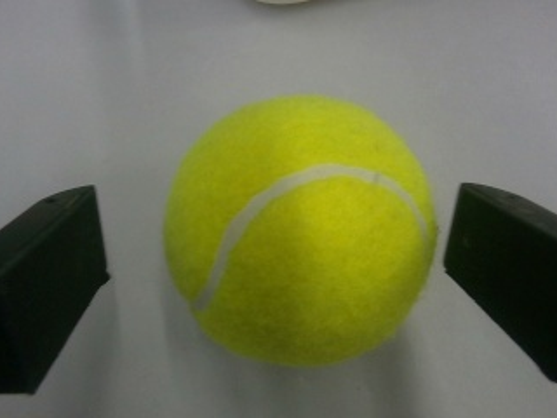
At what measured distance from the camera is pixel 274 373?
4.65 inches

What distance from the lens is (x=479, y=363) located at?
0.404 ft

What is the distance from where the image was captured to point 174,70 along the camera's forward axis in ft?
0.487

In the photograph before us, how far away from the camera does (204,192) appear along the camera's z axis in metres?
0.075

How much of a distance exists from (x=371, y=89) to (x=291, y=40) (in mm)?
38

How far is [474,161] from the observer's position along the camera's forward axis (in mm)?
143

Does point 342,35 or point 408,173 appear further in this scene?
point 342,35

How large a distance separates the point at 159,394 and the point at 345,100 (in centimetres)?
12.2

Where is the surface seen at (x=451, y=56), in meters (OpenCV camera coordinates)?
(0.069, -0.061, 0.156)

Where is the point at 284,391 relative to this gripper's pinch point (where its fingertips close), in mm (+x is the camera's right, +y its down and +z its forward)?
(2, 48, 4)

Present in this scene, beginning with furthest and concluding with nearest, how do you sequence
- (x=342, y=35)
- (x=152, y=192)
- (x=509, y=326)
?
1. (x=342, y=35)
2. (x=152, y=192)
3. (x=509, y=326)

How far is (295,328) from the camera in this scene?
7.4cm

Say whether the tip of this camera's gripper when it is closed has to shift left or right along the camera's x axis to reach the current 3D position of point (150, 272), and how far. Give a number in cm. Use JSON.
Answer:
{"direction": "left", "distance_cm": 4.3}

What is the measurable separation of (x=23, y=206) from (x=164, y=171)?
52mm

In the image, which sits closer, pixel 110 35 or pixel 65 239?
pixel 65 239

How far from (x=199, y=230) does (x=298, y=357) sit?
34 mm

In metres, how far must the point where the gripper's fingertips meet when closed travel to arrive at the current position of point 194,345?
0.045

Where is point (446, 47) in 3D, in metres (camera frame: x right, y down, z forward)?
(0.067, -0.065, 0.157)

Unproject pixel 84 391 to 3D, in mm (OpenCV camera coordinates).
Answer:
(-61, 57, 113)

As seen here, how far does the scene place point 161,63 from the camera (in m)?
0.149

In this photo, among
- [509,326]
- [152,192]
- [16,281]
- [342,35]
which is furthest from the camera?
[342,35]

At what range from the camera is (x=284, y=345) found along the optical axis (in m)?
0.077

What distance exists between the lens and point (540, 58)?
15.8cm

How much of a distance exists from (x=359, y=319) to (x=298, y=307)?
0.042 ft

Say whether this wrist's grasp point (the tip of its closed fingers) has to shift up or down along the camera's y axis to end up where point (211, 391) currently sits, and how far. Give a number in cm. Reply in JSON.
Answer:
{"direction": "down", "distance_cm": 4.8}

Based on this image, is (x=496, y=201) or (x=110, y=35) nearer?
(x=496, y=201)

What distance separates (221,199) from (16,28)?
0.488 feet
